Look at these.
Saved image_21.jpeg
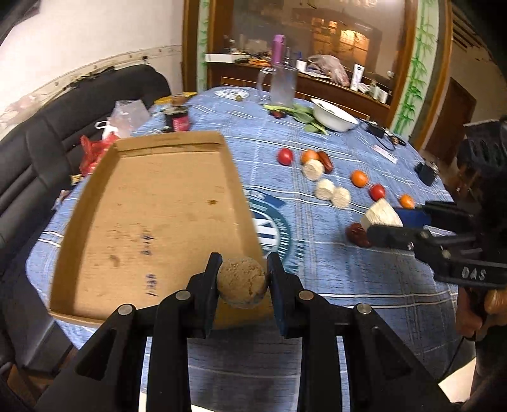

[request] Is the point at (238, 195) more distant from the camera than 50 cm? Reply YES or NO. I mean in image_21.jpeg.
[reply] NO
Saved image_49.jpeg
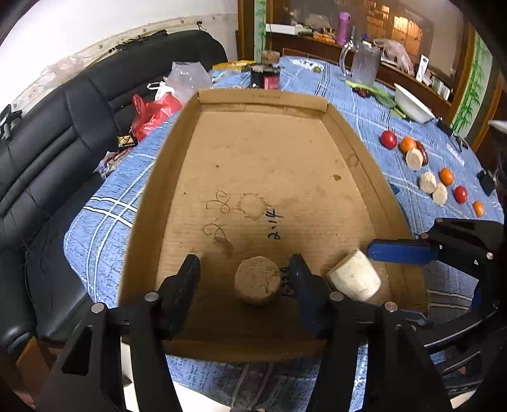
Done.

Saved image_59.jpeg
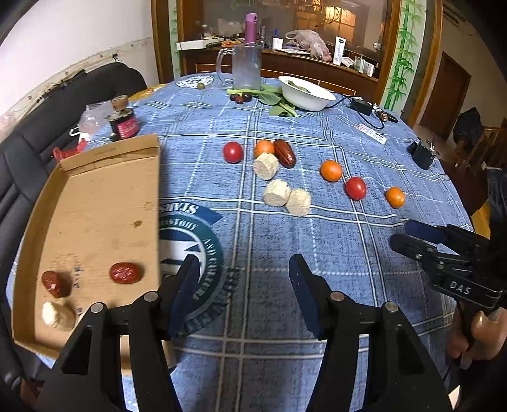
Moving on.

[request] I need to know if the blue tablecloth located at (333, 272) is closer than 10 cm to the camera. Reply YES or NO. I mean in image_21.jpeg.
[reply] NO
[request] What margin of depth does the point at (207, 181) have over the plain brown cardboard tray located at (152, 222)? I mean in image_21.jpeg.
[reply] About 6.9 cm.
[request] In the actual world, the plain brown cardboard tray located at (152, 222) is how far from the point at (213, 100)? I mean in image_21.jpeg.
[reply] That's roughly 49.4 cm.
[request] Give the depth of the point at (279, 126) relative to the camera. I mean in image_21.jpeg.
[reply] About 46.2 cm.
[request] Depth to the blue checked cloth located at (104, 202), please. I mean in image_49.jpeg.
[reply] Estimated at 16.2 cm.
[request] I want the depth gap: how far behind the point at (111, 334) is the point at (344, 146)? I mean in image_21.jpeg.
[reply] It's 36.7 cm farther away.
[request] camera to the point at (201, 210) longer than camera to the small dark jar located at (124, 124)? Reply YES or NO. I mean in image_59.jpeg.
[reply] NO
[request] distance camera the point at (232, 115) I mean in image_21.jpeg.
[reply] Approximately 47.6 cm.
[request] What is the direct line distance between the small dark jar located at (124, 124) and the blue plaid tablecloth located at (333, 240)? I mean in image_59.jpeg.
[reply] Around 40.1 cm.
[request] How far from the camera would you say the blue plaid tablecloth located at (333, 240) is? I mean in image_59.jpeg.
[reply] It's roughly 20.5 cm from the lens.
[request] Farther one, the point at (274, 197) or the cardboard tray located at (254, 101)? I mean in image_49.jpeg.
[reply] Probably the cardboard tray located at (254, 101).
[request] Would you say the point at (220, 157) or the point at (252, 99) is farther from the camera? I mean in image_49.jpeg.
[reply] The point at (252, 99) is the more distant one.
